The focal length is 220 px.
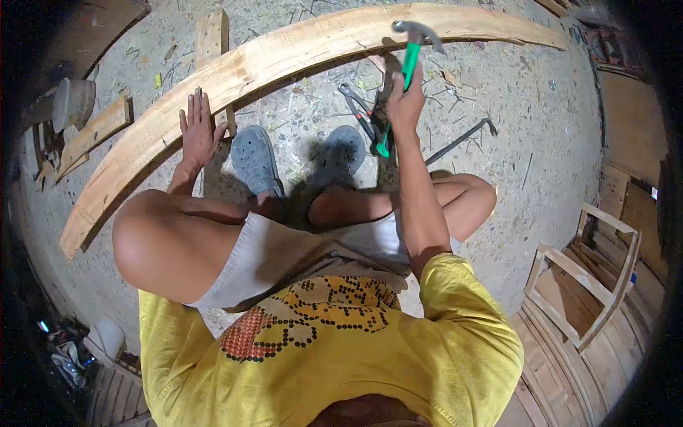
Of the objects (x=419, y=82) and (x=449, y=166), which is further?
(x=449, y=166)

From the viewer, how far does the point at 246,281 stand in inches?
11.24

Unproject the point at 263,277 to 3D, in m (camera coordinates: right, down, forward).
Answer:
(-0.123, 0.106, 0.315)

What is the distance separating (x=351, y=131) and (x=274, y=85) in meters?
0.25

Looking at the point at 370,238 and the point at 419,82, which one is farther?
the point at 370,238

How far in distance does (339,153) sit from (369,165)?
139 millimetres

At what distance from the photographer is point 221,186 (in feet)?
1.90

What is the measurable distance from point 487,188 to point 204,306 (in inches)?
24.77

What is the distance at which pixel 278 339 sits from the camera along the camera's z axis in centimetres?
20.9

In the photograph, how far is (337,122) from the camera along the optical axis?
56.9cm

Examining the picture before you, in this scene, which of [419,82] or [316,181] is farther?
[316,181]

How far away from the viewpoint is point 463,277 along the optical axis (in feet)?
0.91

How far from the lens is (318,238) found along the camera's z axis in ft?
1.45

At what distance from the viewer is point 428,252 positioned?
0.36m

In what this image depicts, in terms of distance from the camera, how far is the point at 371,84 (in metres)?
0.54

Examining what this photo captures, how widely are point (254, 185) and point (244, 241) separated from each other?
0.763ft

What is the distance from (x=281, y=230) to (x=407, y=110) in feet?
1.07

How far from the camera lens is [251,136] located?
1.624 feet

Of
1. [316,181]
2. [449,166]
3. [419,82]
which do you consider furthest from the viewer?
[449,166]

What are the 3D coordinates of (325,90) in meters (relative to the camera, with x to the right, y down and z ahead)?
(-0.044, -0.329, 0.534)

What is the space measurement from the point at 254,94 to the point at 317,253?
0.45 meters

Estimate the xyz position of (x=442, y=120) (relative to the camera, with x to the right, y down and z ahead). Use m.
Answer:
(0.325, -0.286, 0.605)

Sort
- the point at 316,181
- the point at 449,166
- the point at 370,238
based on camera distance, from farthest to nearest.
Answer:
the point at 449,166, the point at 316,181, the point at 370,238
